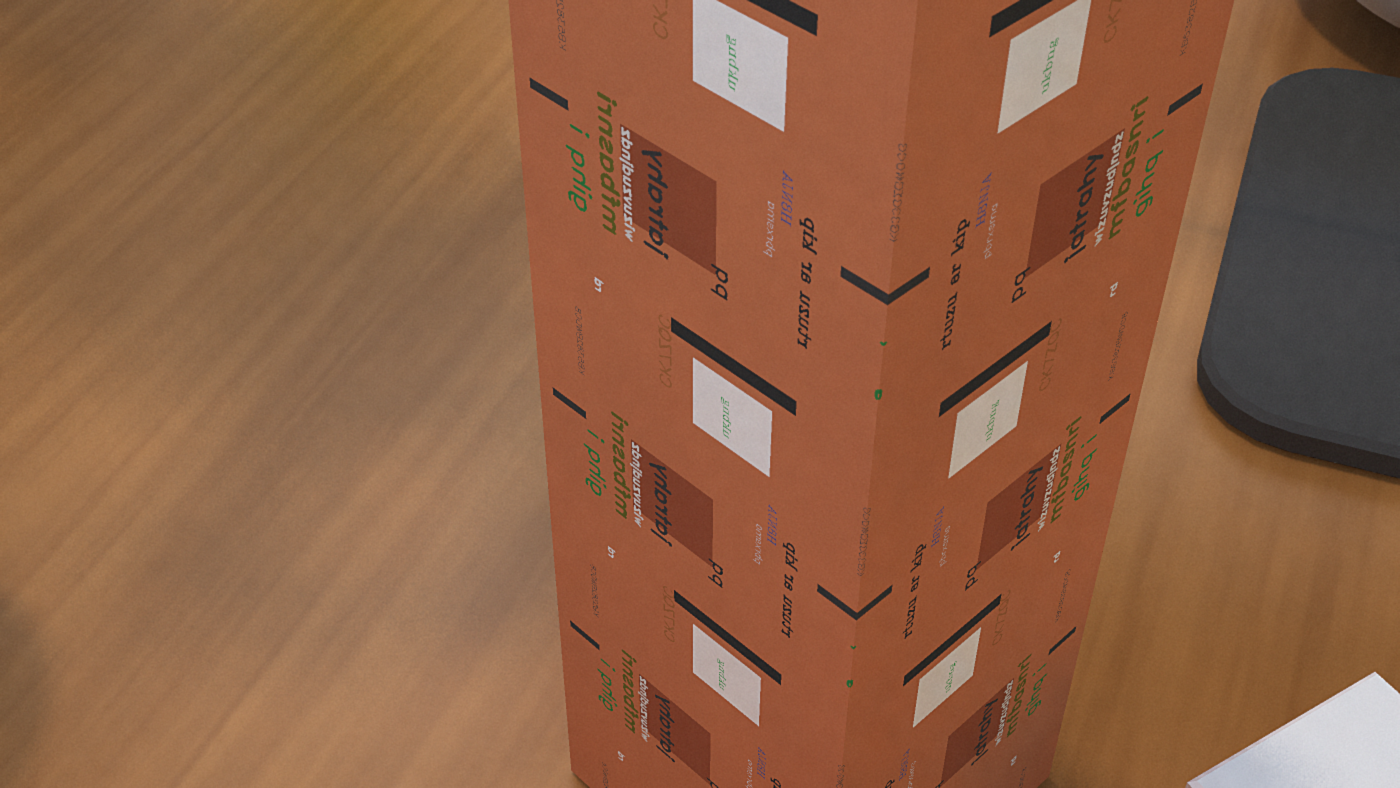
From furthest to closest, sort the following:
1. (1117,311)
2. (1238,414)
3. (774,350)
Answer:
(1238,414), (1117,311), (774,350)

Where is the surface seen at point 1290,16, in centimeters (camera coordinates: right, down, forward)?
(19.5, -12.5, 57.1)

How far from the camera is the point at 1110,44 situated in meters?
0.212

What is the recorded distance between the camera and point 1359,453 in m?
0.412

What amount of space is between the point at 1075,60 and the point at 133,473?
0.281 meters

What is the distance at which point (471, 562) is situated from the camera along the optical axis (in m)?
0.394

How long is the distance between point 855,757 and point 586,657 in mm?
67

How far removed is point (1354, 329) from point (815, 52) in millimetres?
292

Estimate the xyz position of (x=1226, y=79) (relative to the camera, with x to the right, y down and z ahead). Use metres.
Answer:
(0.165, -0.099, 0.543)

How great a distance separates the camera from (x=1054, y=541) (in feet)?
0.936

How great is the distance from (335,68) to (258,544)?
0.203 meters

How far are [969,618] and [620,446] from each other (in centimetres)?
6.2

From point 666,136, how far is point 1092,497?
0.109 meters

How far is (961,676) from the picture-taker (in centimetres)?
28.6

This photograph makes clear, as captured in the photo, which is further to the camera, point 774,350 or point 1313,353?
point 1313,353

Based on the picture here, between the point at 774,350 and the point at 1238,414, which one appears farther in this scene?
the point at 1238,414

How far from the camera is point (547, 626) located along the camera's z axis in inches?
14.98

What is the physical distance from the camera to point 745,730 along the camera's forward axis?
11.25 inches

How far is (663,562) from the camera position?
27.8 cm

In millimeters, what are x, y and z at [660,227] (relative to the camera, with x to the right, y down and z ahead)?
(-5, -22, 232)

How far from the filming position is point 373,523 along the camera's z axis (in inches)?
15.87

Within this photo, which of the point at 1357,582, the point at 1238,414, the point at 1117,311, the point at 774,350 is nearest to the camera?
the point at 774,350

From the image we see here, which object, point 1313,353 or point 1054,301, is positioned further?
point 1313,353
